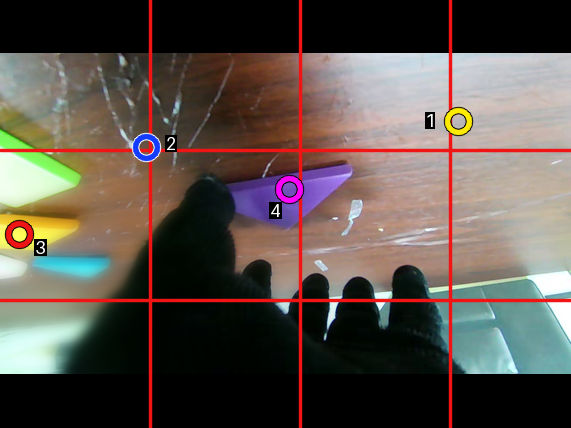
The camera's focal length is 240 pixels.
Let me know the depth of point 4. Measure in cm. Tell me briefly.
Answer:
Approximately 15.6 centimeters.
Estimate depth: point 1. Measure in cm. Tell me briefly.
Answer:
Roughly 12.8 centimeters.
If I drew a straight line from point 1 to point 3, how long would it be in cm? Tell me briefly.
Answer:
That's roughly 28.0 centimeters.
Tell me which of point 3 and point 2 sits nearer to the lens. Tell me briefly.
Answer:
Point 2 is closer.
